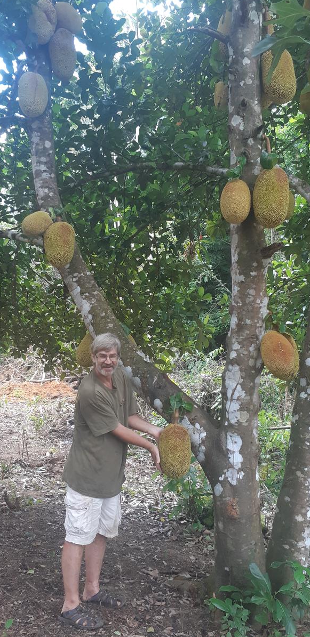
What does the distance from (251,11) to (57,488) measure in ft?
13.3

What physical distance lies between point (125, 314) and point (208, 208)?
941mm

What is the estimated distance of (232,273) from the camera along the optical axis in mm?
2361

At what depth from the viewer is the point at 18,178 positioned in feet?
11.5

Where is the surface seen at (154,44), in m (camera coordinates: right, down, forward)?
(0.00, -1.89, 3.47)

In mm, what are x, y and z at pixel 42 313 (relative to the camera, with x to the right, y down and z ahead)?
(-877, -43, 3987)

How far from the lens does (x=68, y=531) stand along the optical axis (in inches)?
92.7

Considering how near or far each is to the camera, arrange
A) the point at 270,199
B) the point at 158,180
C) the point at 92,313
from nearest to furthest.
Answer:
the point at 270,199
the point at 92,313
the point at 158,180

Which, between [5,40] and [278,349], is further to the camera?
[5,40]

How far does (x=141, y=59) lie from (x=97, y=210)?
1.49 metres

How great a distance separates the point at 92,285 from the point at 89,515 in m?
1.07

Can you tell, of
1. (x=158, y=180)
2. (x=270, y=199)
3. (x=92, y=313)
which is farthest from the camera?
(x=158, y=180)

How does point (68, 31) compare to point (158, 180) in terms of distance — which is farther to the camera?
point (158, 180)

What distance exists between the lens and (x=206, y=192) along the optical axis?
332 cm

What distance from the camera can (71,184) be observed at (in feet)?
10.1

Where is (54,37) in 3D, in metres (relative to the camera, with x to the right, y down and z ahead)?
(-0.54, -1.50, 2.69)

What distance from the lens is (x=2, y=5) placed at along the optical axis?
2.51m

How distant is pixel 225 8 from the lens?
3.00 m

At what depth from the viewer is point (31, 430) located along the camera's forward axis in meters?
6.78

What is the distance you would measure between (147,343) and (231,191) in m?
1.76

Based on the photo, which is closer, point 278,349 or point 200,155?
point 278,349

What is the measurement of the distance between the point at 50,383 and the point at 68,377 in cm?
33

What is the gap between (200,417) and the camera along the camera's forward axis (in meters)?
2.35
